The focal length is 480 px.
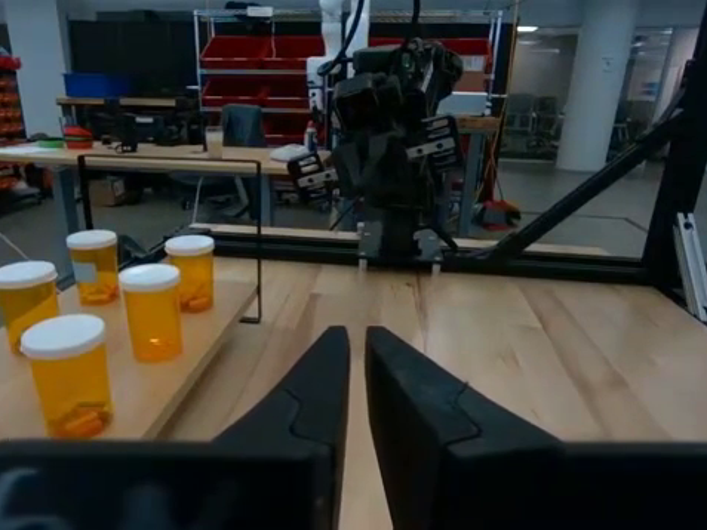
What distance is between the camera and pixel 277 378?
436 millimetres

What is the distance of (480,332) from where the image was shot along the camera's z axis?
1.785 ft

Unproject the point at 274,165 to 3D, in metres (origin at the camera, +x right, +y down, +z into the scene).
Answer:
(-0.341, -0.430, 2.055)

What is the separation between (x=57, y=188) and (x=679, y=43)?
521.5cm

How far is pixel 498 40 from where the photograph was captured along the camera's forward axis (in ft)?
12.648

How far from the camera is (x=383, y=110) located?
1.650ft

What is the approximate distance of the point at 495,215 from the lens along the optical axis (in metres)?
3.727

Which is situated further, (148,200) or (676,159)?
(148,200)

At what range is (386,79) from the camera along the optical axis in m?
0.494

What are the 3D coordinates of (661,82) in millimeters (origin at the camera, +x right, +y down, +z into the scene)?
(2840, -1691, 4623)

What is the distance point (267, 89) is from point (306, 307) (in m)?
3.712

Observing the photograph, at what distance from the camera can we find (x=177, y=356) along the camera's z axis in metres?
0.376

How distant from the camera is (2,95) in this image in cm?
388.5

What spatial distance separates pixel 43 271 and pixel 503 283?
0.565 m

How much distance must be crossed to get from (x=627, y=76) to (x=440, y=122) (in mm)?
5104

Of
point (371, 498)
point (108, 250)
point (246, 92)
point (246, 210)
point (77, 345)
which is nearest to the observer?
point (77, 345)

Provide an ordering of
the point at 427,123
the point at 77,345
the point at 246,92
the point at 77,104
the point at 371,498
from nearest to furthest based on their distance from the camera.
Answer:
the point at 77,345 → the point at 371,498 → the point at 427,123 → the point at 77,104 → the point at 246,92

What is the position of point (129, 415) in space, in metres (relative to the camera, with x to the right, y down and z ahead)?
(-0.148, 0.099, 0.305)

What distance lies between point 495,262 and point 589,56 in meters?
4.640

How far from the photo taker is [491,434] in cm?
6.2

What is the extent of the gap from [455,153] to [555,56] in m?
4.775

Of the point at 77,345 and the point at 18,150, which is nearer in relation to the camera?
the point at 77,345
